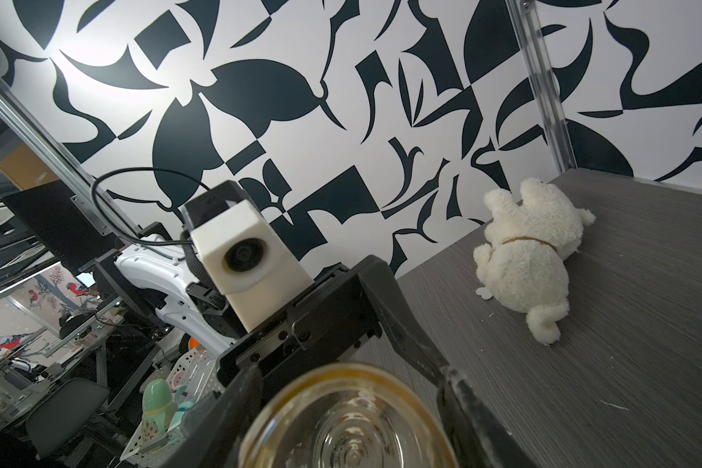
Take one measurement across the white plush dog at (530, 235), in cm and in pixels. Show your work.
True span ≈ 22.4 cm
Endpoints: (510, 309), (546, 183)
Span in the image = sqrt((546 - 510)^2 + (309 - 183)^2) = 131 px
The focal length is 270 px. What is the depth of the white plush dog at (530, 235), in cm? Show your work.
Distance from the camera = focal length * true span / span in the image = 270 * 22.4 / 131 = 46.2 cm
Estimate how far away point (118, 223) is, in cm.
68.3
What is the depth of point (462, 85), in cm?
64.7
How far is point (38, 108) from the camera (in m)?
0.587
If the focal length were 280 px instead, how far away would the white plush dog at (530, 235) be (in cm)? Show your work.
Distance from the camera = focal length * true span / span in the image = 280 * 22.4 / 131 = 47.9 cm
